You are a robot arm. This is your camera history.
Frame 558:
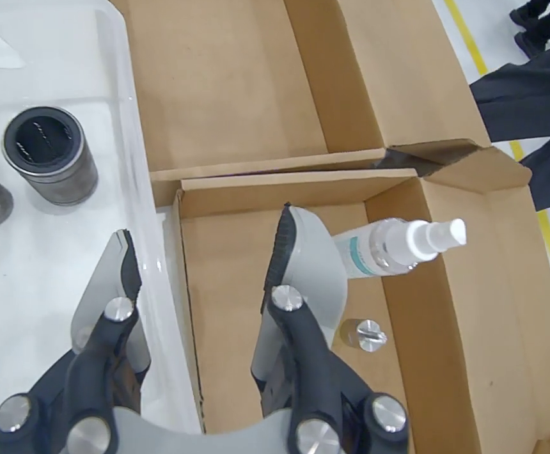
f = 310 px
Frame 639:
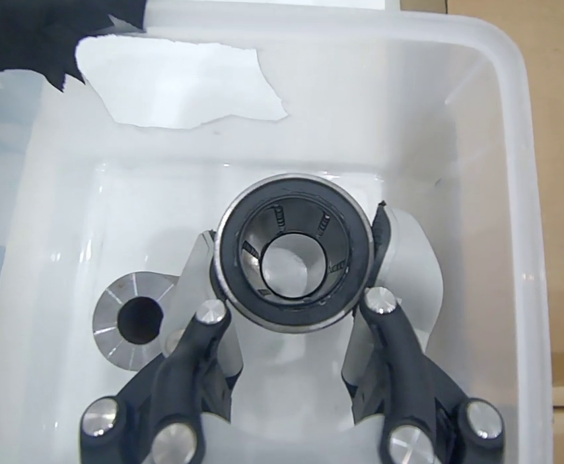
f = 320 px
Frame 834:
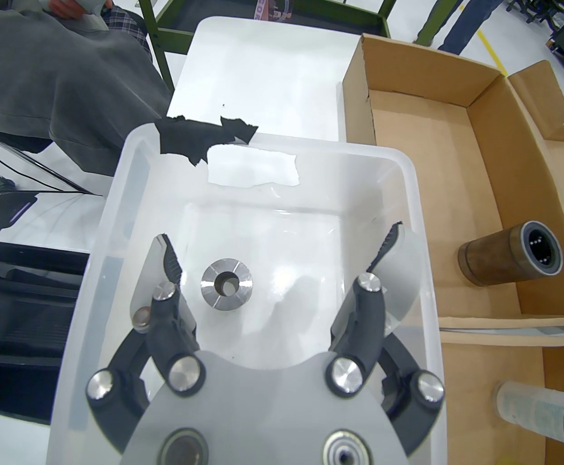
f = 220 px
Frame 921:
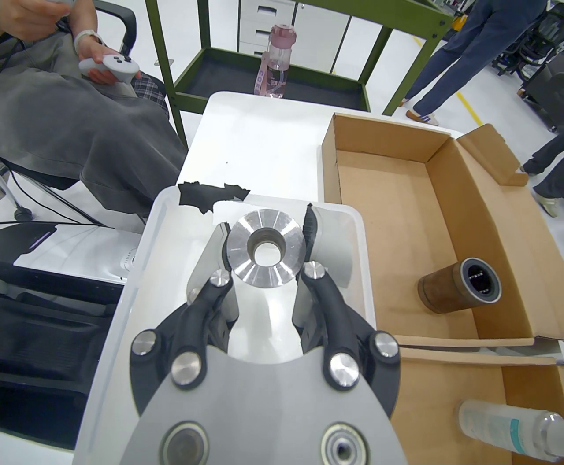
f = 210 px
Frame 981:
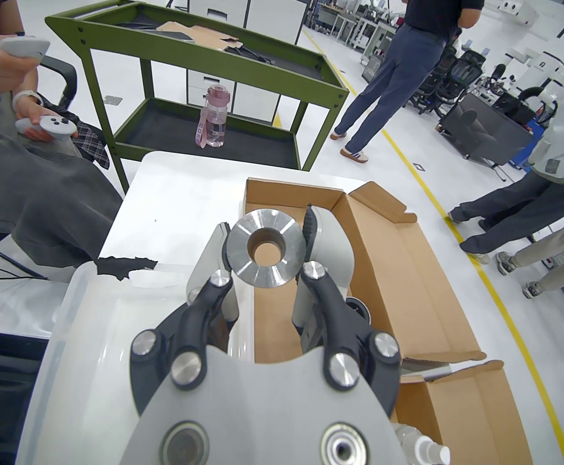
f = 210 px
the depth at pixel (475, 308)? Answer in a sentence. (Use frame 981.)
I'd say 118.4 cm.

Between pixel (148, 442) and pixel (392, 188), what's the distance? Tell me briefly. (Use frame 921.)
Just about 39.9 cm.

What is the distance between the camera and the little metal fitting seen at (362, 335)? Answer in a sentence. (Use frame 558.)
I'd say 25.7 cm.

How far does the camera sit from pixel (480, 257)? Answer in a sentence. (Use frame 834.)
It's 21.4 cm away.

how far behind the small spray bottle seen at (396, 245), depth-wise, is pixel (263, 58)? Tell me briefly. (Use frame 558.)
12.2 cm behind.

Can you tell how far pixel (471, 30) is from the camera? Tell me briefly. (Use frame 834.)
Somewhere near 109.3 cm.

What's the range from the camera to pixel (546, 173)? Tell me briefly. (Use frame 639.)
Around 17.6 cm.

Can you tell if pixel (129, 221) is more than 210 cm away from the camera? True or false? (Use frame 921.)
false

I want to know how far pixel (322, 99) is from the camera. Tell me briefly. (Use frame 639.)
Close to 12.5 cm.

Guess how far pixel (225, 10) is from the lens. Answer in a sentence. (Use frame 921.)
It's 218.5 cm away.

